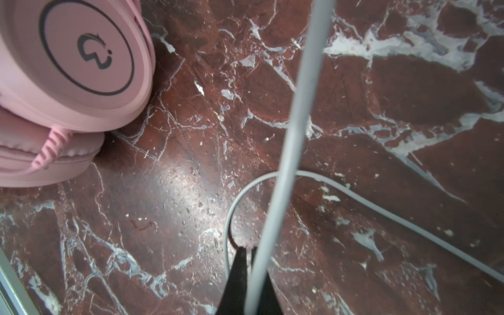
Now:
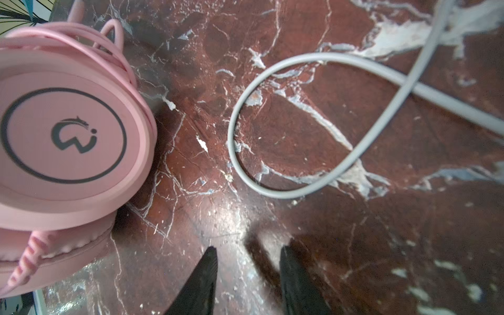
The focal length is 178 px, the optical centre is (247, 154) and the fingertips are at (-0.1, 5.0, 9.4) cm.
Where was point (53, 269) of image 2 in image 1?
[58, 169]
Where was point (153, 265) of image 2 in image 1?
[141, 183]
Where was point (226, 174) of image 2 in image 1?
[218, 115]
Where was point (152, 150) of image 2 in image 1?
[151, 84]
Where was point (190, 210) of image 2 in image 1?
[183, 140]
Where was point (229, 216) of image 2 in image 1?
[217, 146]
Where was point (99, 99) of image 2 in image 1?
[115, 23]
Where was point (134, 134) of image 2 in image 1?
[140, 65]
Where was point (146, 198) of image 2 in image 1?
[137, 127]
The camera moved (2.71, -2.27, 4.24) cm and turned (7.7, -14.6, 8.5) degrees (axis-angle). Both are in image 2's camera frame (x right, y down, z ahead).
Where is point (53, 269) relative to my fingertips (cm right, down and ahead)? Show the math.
Same point in image 1: (58, 169)
Lens distortion: small
With the camera's turn undone = (58, 169) rotated by (-7.7, 14.6, -8.5) degrees = (137, 209)
Shift in x = 137 - 53 = 84 px
Pixels from centre = 137 - 247 = -110 px
Depth = (focal length * move right - pixels from centre * move ahead) / shift = (178 * 2.71 - (-110) * 4.24) / 84 = (482.38 - (-466.4)) / 84 = 948.78 / 84 = 11.3 cm
Right of the camera: about -12.3 cm
Down from the camera: about 6.9 cm
Offset = (right, down, depth) - fingertips = (-12.3, 6.9, 11.3) - (-0.1, 5.0, 9.4) = (-12.2, 1.9, 1.9) cm
Between the fingers? no
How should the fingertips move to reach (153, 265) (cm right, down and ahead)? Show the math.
Same point in image 1: (141, 183)
Lens distortion: small, but non-square pixels can throw off triangulation
Depth: about 14.6 cm
Right of the camera: about -7.8 cm
Down from the camera: about 8.6 cm
Offset = (right, down, depth) - fingertips = (-7.8, 8.6, 14.6) - (-0.1, 5.0, 9.4) = (-7.7, 3.6, 5.2) cm
Between the fingers? no
